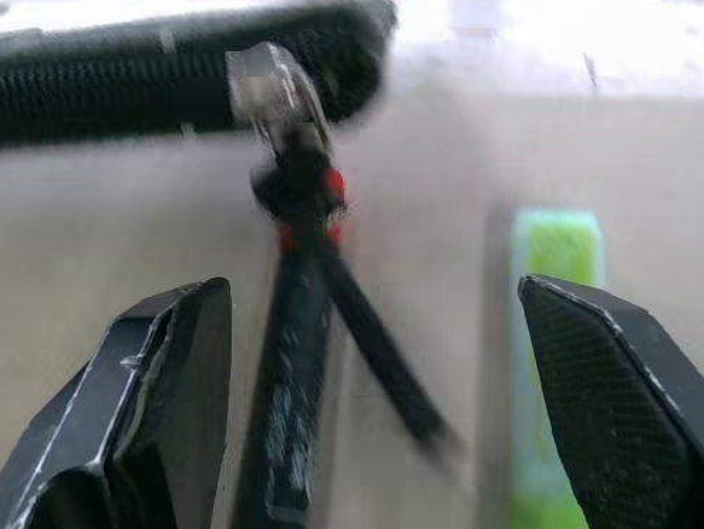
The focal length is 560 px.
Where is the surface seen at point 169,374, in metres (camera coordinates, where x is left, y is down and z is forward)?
(0.022, 0.013, 0.067)

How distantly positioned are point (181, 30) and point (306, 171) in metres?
0.045

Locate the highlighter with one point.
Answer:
(531, 414)

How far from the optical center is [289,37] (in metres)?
0.119

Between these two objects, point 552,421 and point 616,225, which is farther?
point 616,225

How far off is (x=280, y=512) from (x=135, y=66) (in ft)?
0.341

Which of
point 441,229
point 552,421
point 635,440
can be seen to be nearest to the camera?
point 635,440

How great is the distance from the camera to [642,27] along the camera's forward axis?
19.2 centimetres

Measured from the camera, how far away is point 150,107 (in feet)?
0.410

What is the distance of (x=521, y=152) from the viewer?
170 millimetres

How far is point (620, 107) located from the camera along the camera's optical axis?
17.5 cm

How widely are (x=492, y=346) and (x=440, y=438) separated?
25 mm

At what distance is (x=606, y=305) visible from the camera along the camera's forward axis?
81mm

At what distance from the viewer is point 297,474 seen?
0.406 feet

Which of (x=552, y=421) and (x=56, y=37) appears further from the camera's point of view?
(x=56, y=37)

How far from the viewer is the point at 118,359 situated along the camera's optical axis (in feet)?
0.219

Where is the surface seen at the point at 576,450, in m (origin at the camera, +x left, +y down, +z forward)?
(-0.032, 0.027, 0.085)
